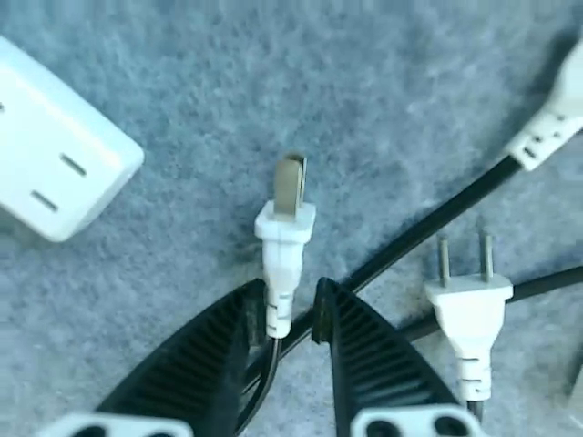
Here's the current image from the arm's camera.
Input: In this picture, how far from the camera is point (529, 320)? In mm, please.
Output: Around 137 mm
Input: the depth at point (87, 254)? In mm, please.
Output: Around 124 mm
Input: Pick the farther one: point (6, 331) or point (138, 71).
Output: Point (6, 331)
Input: How do point (434, 406) and point (337, 86) compare, which is closer to the camera?
Output: Point (434, 406)
Input: Point (213, 116) is how far from the camera? In mm, please.
Output: Around 113 mm
